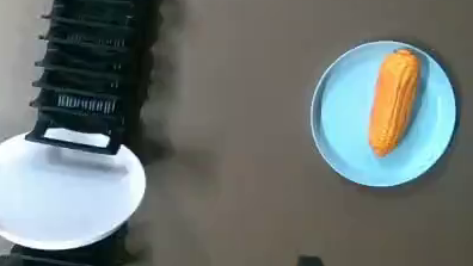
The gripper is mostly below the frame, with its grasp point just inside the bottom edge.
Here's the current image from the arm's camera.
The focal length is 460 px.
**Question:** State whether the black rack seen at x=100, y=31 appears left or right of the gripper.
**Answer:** left

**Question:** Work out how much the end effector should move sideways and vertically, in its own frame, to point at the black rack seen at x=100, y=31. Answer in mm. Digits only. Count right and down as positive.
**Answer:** (-99, -88)

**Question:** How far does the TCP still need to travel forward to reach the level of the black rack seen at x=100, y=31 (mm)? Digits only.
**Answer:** 411

